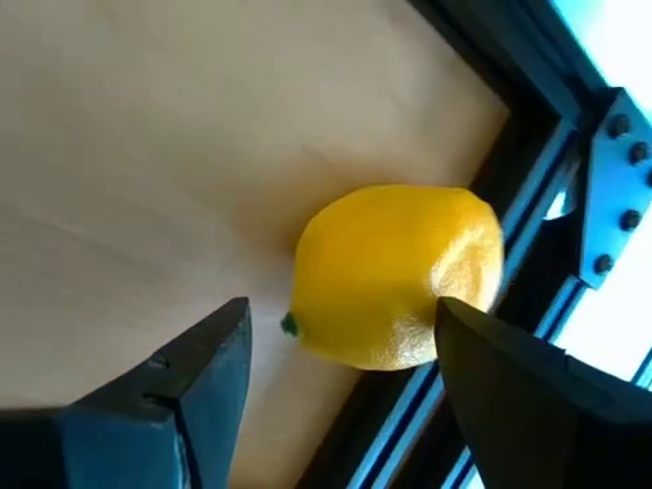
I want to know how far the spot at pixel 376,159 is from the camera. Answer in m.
0.141 m.
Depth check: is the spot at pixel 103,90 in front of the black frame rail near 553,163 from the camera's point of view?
Yes.
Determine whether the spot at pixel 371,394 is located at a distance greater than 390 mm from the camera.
No.
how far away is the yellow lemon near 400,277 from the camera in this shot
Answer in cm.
10.7 cm.
